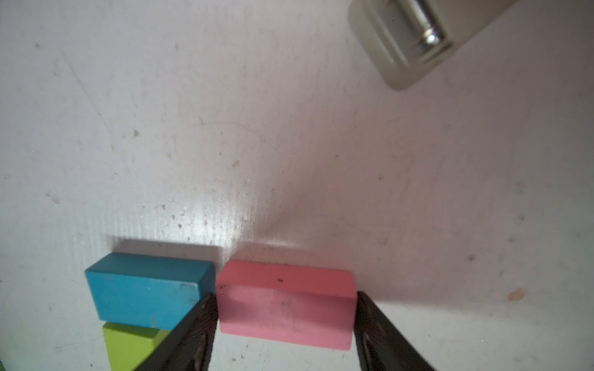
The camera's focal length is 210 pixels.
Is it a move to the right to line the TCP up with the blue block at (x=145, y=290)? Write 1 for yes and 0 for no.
0
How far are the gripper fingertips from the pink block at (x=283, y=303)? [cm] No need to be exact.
approx 1 centimeter
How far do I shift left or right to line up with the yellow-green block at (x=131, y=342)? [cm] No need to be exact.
That's 9 centimeters to the left.
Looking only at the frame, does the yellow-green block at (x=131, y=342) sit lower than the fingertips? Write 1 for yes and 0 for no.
1.
